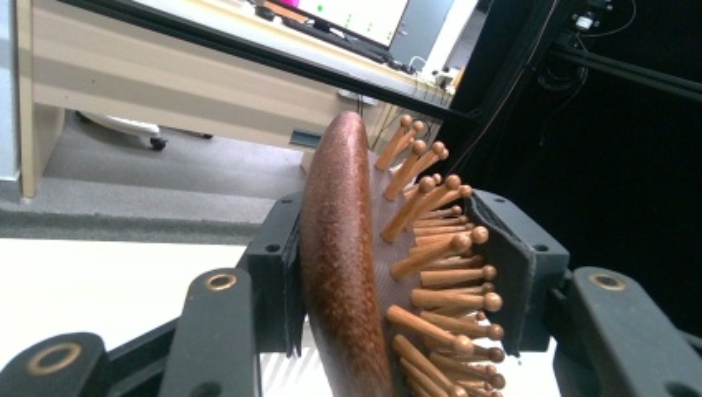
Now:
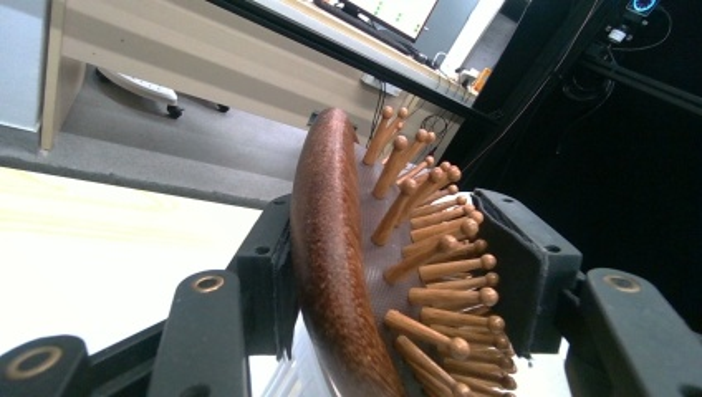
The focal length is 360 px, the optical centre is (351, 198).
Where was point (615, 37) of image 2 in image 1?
[582, 24]
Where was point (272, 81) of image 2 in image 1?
[249, 105]
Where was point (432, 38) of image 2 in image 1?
[412, 42]
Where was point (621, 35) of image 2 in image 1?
[588, 22]
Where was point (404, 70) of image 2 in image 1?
[379, 79]
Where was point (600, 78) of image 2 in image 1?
[573, 66]
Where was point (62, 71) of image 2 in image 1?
[36, 118]
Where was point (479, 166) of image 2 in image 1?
[464, 165]
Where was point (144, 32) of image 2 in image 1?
[115, 70]
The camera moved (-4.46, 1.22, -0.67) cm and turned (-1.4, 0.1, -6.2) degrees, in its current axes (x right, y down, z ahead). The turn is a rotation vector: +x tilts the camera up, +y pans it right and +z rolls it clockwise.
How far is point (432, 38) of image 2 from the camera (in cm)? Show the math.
Match in image 1: (412, 42)
Lens distortion: small
Without the rotation = (412, 42) rotated by (1.4, -0.1, 6.2) degrees = (429, 39)
Parallax in x = 429 − 432 = -3 px, too small to triangulate
Depth ≈ 446.1 cm
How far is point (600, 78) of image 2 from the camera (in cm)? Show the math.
Match in image 1: (573, 66)
Lens distortion: small
Without the rotation = (573, 66) rotated by (1.4, -0.1, 6.2) degrees = (588, 81)
Parallax in x = 588 − 600 = -12 px
Pixels from centre = 588 − 351 = 237 px
Depth = (focal length × move right − pixels from centre × move ahead) ÷ parallax = (360 × (-4.46) − 237 × (-0.67)) ÷ (-12) = (-1605.6 − (-158.79)) ÷ (-12) = -1446.81 ÷ (-12) = 120.6 cm
